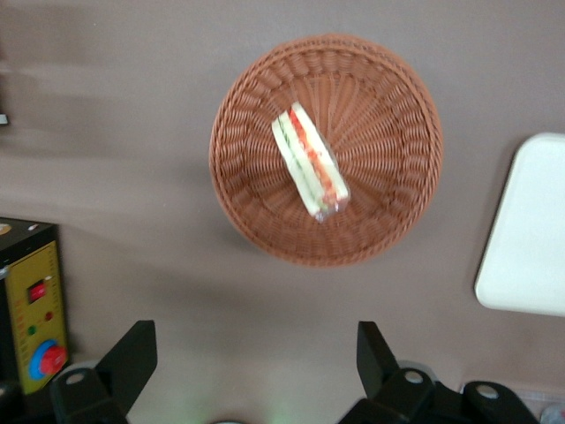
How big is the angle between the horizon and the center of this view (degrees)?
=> Approx. 73 deg
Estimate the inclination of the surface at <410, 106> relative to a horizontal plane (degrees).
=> Approx. 63 deg
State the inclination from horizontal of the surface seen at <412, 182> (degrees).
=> Approx. 64 deg
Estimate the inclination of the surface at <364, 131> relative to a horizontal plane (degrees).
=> Approx. 9 deg
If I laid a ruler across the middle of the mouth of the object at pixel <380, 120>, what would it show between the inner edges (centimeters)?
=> Approx. 27.4 cm
